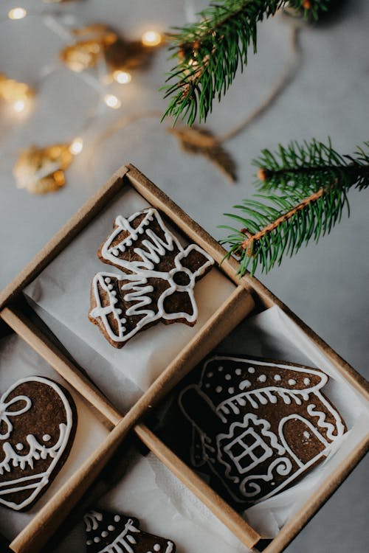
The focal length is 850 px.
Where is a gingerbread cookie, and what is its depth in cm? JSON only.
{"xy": [258, 424], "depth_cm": 45.2}
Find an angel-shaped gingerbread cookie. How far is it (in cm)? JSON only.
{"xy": [145, 279], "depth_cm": 44.6}
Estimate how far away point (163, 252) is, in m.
0.449
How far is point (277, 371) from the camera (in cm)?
45.7
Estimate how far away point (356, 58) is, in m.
0.669
